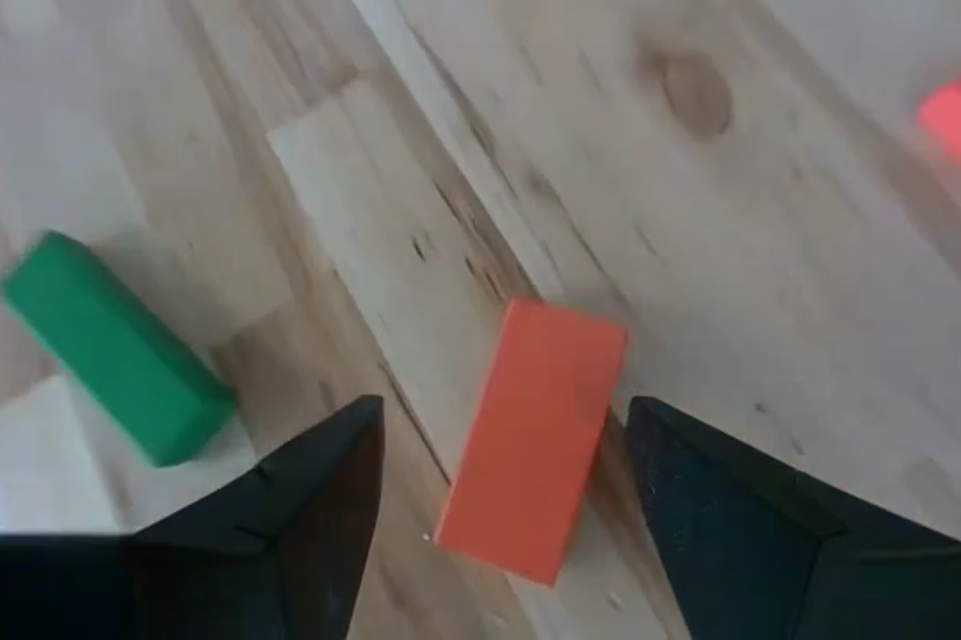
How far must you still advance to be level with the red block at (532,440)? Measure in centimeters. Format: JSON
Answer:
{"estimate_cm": 1.9}
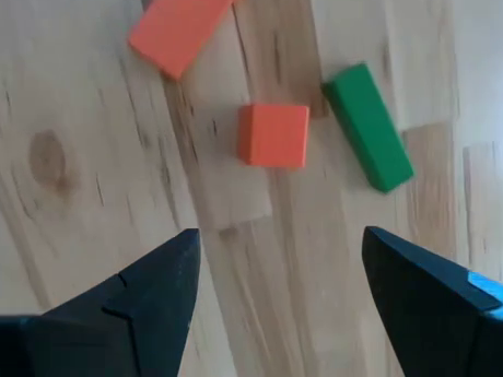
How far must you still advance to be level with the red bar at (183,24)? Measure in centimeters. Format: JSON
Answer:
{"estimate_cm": 8.9}
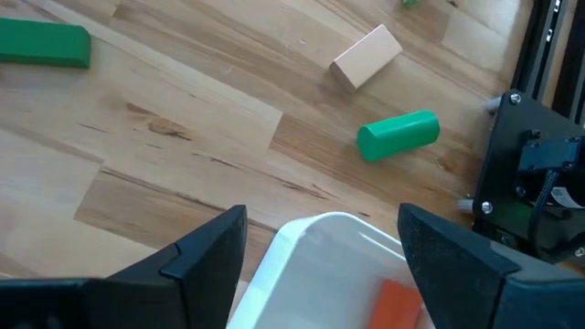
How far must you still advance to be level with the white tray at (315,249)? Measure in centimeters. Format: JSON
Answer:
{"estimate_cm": 10.5}
